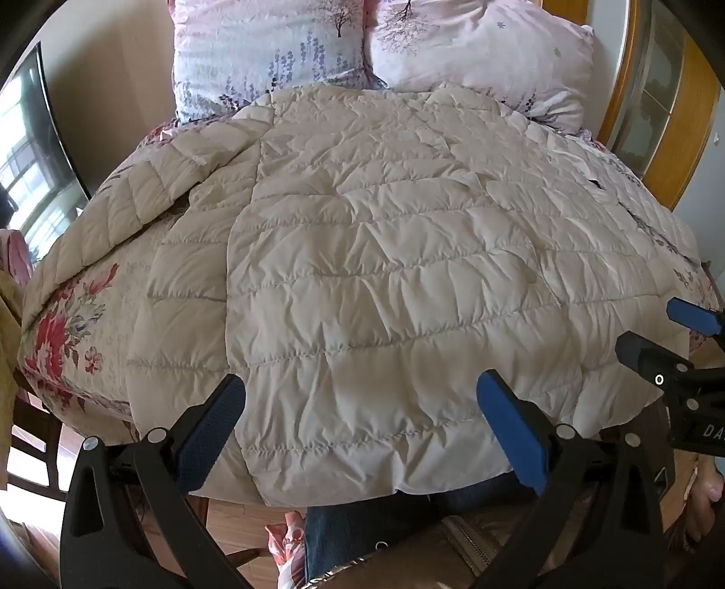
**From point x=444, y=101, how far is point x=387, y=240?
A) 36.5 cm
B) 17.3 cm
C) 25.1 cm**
A

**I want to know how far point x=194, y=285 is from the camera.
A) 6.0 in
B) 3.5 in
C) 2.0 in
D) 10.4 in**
A

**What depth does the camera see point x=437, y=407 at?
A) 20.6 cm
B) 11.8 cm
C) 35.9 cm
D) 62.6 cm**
B

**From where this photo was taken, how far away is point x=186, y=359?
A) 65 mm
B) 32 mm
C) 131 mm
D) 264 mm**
C

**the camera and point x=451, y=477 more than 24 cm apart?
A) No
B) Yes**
A

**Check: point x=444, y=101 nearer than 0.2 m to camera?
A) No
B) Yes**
A

